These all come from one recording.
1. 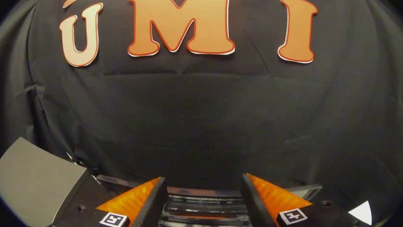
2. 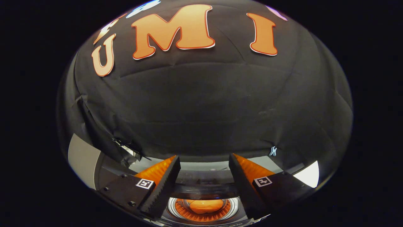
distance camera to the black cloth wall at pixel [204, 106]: 53.4 cm
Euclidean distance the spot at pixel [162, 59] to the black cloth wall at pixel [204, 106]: 35.1 cm
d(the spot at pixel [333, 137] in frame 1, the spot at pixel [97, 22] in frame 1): 125.7 cm
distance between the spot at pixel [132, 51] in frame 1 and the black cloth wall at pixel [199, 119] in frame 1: 39.7 cm
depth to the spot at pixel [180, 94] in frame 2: 48.6 cm
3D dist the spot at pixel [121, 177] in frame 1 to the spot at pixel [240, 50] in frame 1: 108.3 cm
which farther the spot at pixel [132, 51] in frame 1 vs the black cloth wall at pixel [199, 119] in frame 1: The black cloth wall at pixel [199, 119] in frame 1
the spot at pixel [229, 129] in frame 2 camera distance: 64.3 cm
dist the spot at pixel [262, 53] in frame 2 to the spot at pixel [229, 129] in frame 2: 55.8 cm
